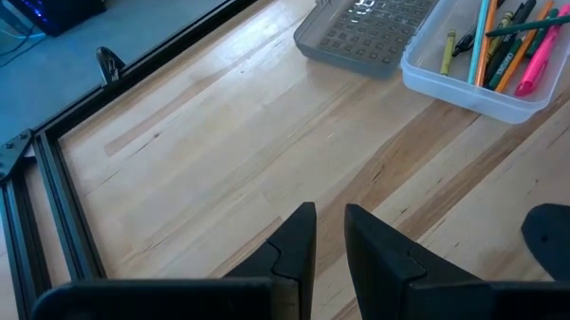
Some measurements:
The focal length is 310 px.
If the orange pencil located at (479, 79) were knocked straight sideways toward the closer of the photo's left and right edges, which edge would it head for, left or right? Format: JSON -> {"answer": "right"}
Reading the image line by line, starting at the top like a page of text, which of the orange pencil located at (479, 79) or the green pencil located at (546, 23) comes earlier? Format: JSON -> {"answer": "the green pencil"}
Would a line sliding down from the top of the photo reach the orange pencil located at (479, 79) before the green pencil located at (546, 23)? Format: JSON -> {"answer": "no"}
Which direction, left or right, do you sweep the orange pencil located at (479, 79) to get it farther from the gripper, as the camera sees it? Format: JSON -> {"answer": "right"}
